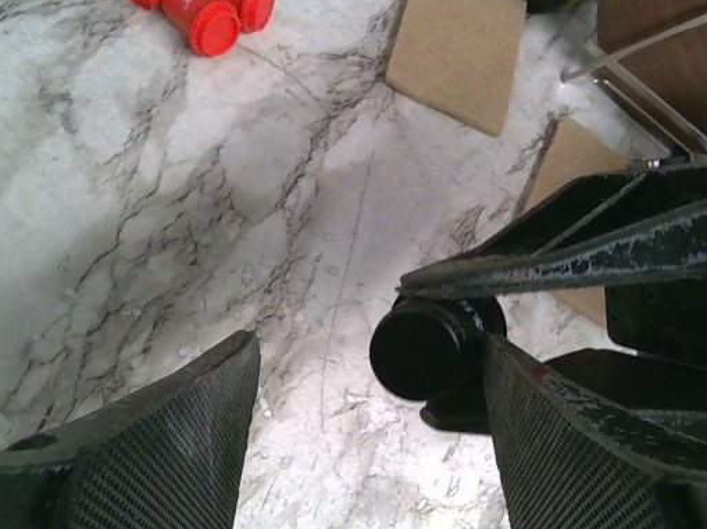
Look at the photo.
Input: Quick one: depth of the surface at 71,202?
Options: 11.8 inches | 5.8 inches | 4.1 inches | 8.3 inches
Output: 11.8 inches
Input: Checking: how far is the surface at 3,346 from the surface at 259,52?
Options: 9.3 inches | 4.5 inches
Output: 9.3 inches
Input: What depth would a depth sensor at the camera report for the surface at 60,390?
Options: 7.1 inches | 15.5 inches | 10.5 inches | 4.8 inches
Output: 10.5 inches
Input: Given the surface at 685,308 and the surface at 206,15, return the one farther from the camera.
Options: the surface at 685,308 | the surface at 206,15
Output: the surface at 206,15
